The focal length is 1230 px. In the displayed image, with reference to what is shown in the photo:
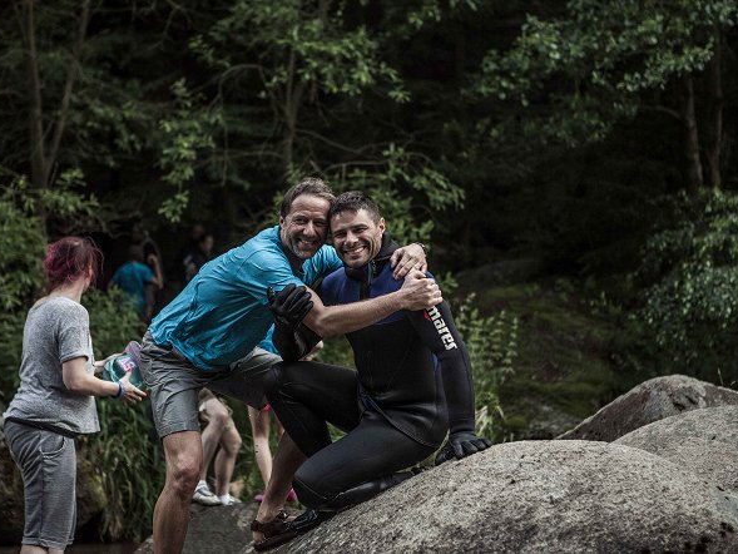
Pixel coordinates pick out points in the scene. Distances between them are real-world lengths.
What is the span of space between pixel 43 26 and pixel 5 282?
4308mm

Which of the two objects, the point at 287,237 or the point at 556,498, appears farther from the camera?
the point at 287,237

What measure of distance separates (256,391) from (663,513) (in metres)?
2.15

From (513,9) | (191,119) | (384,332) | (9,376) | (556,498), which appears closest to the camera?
(556,498)

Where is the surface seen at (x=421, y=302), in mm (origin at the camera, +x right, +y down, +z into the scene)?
(209, 102, 4873)

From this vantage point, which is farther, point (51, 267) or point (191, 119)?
point (191, 119)

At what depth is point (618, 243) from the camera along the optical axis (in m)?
14.4

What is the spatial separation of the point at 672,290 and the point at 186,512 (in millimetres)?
7239

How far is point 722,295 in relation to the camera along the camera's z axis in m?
10.6

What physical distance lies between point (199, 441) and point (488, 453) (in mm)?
1427

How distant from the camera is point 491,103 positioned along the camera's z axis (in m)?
17.1

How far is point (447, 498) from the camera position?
454cm

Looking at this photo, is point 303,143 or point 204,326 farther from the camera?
point 303,143

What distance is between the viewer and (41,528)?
547 cm

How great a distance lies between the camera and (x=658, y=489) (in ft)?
14.1

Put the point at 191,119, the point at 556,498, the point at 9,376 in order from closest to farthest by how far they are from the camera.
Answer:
1. the point at 556,498
2. the point at 9,376
3. the point at 191,119

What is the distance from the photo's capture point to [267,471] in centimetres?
775

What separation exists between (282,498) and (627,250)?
9473 mm

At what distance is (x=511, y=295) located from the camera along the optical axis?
48.2ft

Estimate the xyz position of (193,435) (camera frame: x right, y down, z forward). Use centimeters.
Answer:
(-78, 70, 543)

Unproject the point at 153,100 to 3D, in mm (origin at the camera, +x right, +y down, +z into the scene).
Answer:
(-2943, -2404, 16739)

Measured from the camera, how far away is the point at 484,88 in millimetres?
12550

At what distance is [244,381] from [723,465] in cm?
218
